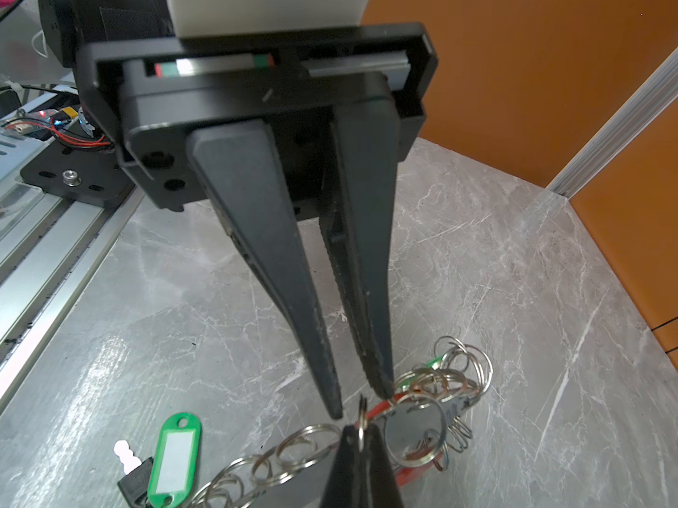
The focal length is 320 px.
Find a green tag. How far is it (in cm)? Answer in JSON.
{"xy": [181, 430], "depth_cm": 19.6}
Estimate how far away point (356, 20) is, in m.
0.102
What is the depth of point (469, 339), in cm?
33.7
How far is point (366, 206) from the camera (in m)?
0.092
